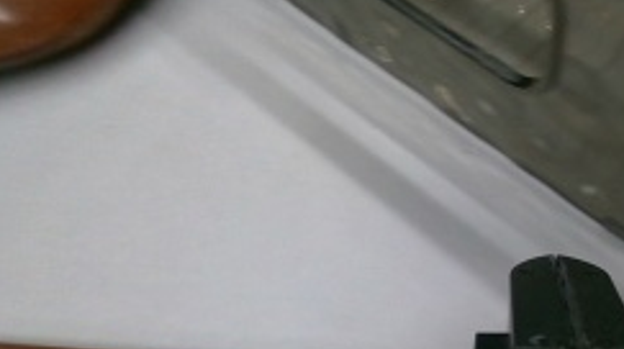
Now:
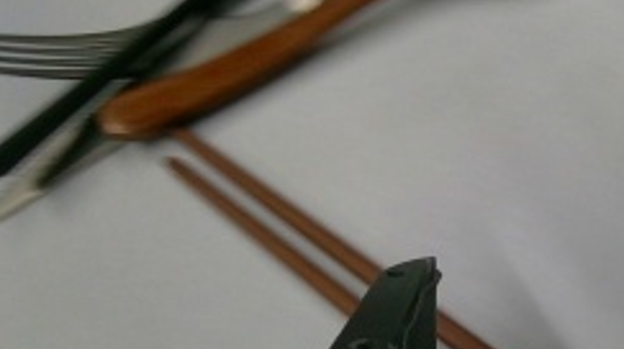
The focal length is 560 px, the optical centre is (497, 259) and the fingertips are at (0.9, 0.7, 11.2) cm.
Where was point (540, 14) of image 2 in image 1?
[89, 97]
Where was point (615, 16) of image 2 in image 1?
[176, 81]
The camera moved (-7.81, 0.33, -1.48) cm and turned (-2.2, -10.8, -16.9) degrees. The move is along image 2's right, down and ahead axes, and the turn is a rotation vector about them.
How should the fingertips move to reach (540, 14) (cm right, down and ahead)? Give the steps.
Same point in image 1: (89, 97)
Lens distortion: small
Corrected for the turn = (89, 97) rotated by (2.2, 10.8, 16.9) degrees = (286, 3)
Parallax in x = 286 - 540 = -254 px
Pixels from centre = 286 - 497 = -211 px
Depth = (focal length · move right - pixels from centre · move ahead) / parallax = (560 · (-7.81) - (-211) · (-1.48)) / (-254) = (-4373.6 - 312.28) / (-254) = -4685.88 / (-254) = 18.4 cm
Right of the camera = (x - centre x) · depth / focal length = (540 - 497) · 18.4 / 560 = 1.4 cm
Down from the camera = (y - centre y) · depth / focal length = (14 - 259) · 18.4 / 560 = -8.1 cm
Offset = (right, down, depth) - fingertips = (1.4, -8.1, 18.4) - (0.9, 0.7, 11.2) = (0.5, -8.8, 7.2) cm
Between the fingers? no
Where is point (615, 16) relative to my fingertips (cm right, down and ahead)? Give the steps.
Same point in image 1: (176, 81)
Lens distortion: small
Corrected for the turn = (176, 81) rotated by (2.2, 10.8, 16.9) degrees = (361, 5)
Parallax in x = 361 - 615 = -254 px
Pixels from centre = 361 - 497 = -136 px
Depth = (focal length · move right - pixels from centre · move ahead) / parallax = (560 · (-7.81) - (-136) · (-1.48)) / (-254) = (-4373.6 - 201.28) / (-254) = -4574.88 / (-254) = 18.0 cm
Right of the camera = (x - centre x) · depth / focal length = (615 - 497) · 18.0 / 560 = 3.8 cm
Down from the camera = (y - centre y) · depth / focal length = (16 - 259) · 18.0 / 560 = -7.8 cm
Offset = (right, down, depth) - fingertips = (3.8, -7.8, 18.0) - (0.9, 0.7, 11.2) = (2.9, -8.5, 6.8) cm
Between the fingers? no
